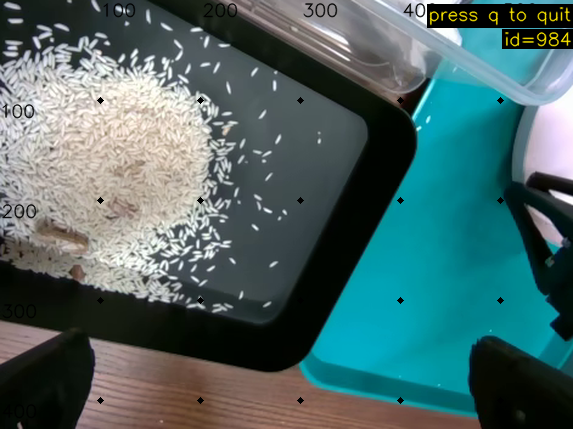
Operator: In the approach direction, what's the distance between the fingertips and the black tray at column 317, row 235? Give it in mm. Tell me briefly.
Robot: Approx. 176 mm.
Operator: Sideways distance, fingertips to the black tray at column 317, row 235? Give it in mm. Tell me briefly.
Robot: Around 25 mm to the right.
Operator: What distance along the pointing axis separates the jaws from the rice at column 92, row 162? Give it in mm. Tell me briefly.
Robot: Something like 140 mm.
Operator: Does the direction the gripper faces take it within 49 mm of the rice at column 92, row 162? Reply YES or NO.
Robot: NO
